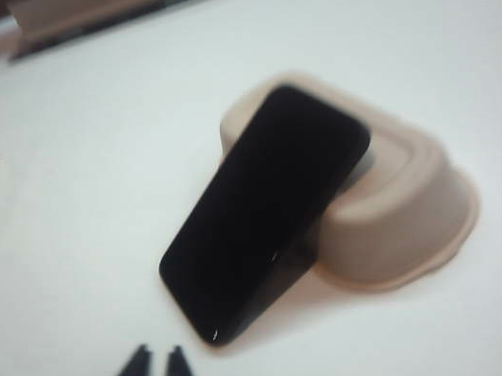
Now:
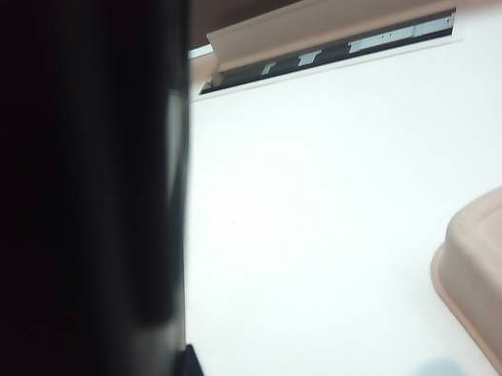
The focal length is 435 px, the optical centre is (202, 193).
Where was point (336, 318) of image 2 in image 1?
[148, 233]
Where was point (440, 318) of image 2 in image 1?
hidden
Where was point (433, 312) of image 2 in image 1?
hidden
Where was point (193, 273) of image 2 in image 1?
[12, 233]
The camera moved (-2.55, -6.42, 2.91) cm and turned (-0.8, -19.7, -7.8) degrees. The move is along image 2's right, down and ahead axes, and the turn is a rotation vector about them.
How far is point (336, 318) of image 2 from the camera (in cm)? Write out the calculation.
In image 1: (148, 233)
Lens distortion: small
Without the rotation = (148, 233) rotated by (0.8, 19.7, 7.8) degrees = (294, 230)
Parallax in y = 230 − 318 = -88 px
Pixels from centre = 230 − 193 = 37 px
Depth = (focal length × move down − pixels from centre × move ahead) / parallax = (435 × (-6.42) − 37 × 2.91) / (-88) = (-2792.7 − 107.67) / (-88) = -2900.37 / (-88) = 33.0 cm
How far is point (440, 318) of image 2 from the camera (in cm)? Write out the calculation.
In image 1: hidden, so can't triangulate
Depth by eye ≈ 29.4 cm
